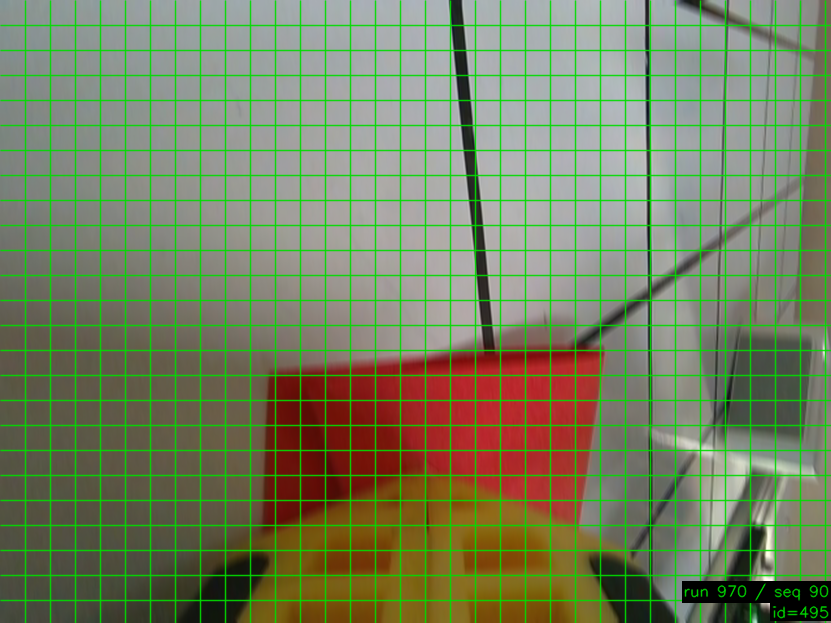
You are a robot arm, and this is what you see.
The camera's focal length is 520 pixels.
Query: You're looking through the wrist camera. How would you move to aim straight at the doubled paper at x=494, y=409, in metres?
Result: right 0.015 m / up 0.008 m
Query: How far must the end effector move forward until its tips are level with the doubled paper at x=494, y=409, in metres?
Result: 0.017 m
